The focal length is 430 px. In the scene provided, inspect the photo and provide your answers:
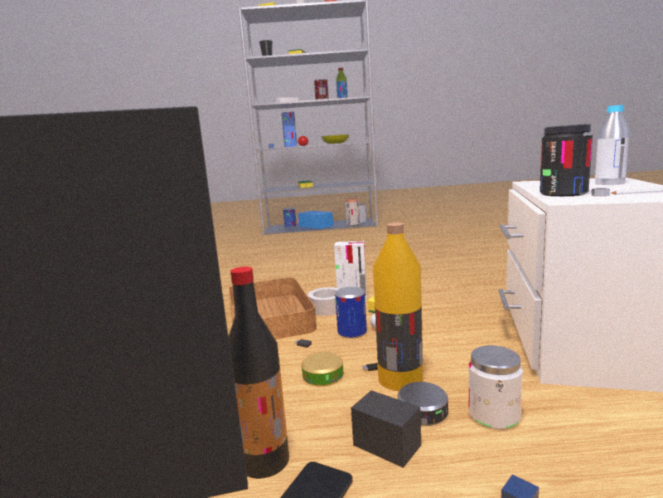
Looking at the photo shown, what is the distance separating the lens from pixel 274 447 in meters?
0.61

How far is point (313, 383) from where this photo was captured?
33.03 inches

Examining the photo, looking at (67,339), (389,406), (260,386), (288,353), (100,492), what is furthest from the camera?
(288,353)

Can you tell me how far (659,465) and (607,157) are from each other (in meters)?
0.61

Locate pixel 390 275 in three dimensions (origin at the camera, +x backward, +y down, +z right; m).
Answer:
(-0.757, 0.048, 0.105)

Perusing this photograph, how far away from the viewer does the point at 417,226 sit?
2372mm

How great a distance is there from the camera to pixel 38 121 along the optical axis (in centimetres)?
34.1

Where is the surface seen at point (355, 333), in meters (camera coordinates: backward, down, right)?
(-1.036, 0.203, 0.059)

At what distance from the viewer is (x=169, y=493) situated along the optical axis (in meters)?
0.43

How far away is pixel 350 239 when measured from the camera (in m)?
2.15

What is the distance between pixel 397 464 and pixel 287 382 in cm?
31.0

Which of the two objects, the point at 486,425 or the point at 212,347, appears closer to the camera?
the point at 212,347

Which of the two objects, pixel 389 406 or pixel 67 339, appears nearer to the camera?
pixel 67 339

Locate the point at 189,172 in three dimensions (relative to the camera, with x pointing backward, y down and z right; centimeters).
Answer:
(-37.1, -6.6, -12.3)

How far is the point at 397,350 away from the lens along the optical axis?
0.79 meters

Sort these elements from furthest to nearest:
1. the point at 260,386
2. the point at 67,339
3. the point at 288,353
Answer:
the point at 288,353 > the point at 260,386 > the point at 67,339

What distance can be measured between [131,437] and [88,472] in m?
0.05

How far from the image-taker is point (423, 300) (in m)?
1.25

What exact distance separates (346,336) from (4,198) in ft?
2.62

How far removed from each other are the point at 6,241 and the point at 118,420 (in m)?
0.19

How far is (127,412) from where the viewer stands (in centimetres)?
40.6

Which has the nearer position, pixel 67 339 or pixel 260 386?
pixel 67 339

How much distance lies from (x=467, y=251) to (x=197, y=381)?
153.1 cm
